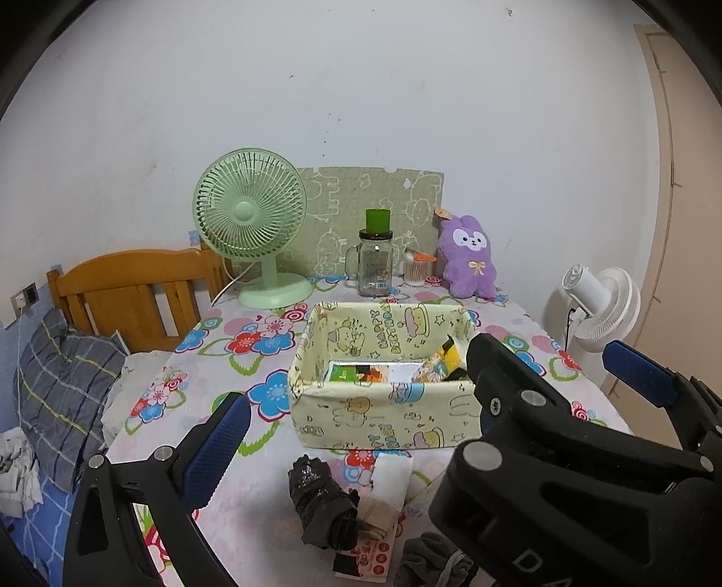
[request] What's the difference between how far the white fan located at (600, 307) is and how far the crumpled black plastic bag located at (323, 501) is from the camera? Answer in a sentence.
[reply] The white fan located at (600, 307) sits 16.9 inches further back.
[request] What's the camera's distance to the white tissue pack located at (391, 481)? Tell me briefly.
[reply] Depth: 8.4 inches.
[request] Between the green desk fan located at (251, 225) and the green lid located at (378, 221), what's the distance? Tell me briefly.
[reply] About 9.9 inches, straight-line.
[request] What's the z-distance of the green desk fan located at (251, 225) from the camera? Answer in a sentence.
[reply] Its depth is about 16.9 inches.
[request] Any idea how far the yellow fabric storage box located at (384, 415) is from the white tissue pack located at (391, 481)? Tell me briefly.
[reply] Close to 2.4 inches.
